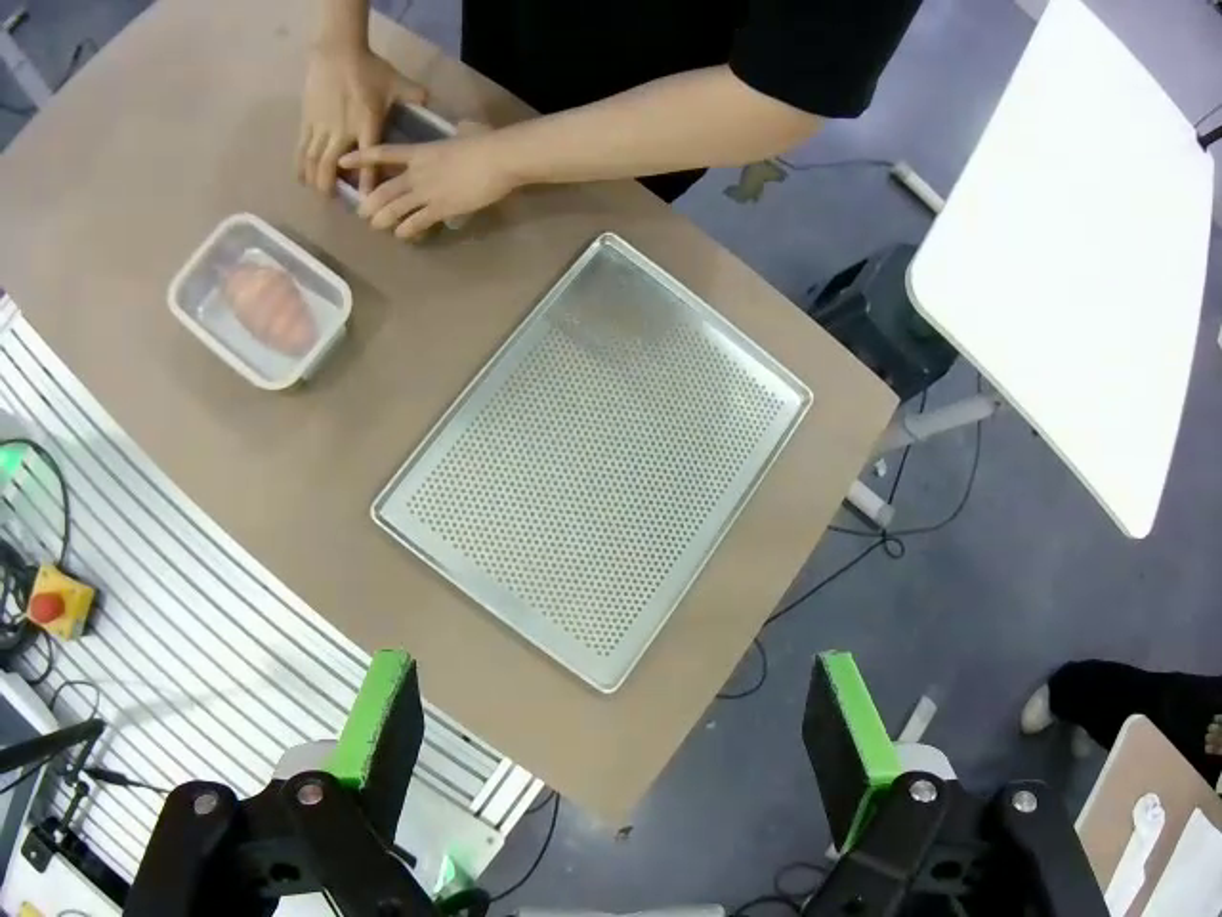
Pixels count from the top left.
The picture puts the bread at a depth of sixty-five centimetres.
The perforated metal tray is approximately thirty-one centimetres in width.
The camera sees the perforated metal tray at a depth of seventy-two centimetres.
